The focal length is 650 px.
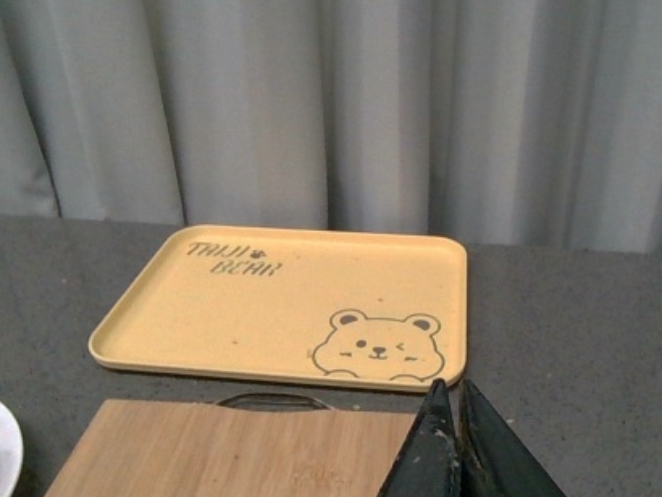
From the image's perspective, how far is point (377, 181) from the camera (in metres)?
0.69

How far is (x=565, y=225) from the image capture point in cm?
71.7

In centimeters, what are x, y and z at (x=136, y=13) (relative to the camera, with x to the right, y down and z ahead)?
(-18.8, -22.9, 64.0)

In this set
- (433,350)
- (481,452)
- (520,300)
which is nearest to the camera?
(481,452)

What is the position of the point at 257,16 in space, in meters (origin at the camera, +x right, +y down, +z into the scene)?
(-0.067, -0.215, 0.603)

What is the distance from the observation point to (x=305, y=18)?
619 millimetres

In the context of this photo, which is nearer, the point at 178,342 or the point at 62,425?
the point at 62,425

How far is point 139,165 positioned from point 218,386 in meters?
0.31

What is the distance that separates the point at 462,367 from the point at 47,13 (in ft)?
1.70

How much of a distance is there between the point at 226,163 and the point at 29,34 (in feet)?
0.77

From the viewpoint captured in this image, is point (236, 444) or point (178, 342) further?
point (178, 342)

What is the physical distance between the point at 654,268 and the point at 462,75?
280 millimetres

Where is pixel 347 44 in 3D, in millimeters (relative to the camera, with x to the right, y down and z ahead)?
(17, -200, 631)

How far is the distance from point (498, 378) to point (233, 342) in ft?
0.74

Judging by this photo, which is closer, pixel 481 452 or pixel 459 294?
pixel 481 452

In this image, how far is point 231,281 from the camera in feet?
2.12

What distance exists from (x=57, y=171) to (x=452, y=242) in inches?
18.05

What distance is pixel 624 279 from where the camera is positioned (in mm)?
620

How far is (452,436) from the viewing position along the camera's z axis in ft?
0.27

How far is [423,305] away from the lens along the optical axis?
1.939ft

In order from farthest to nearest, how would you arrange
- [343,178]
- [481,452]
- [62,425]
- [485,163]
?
[343,178] > [485,163] > [62,425] > [481,452]

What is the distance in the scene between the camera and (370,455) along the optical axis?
41.7 centimetres

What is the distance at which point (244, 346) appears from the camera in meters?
0.56
